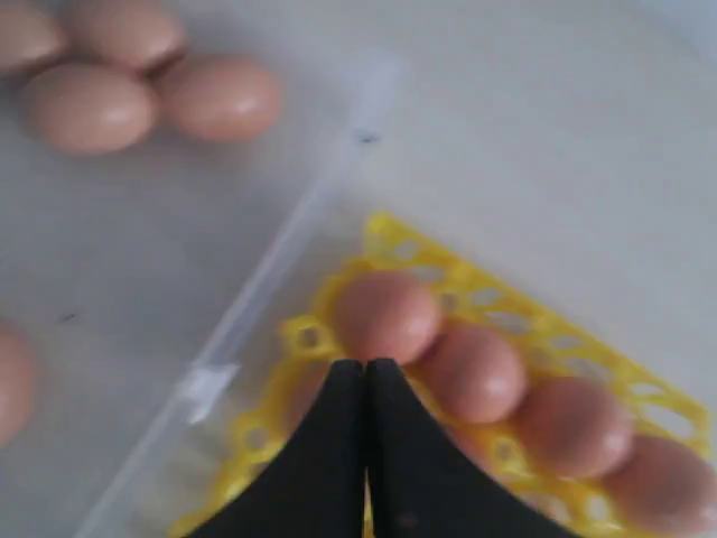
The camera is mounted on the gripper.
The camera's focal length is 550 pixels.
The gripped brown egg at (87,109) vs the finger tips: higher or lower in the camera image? Higher.
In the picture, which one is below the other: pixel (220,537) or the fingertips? Pixel (220,537).
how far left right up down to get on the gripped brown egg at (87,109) Left: 114 mm and up: 46 mm.
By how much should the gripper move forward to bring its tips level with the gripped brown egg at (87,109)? Approximately 143 mm.
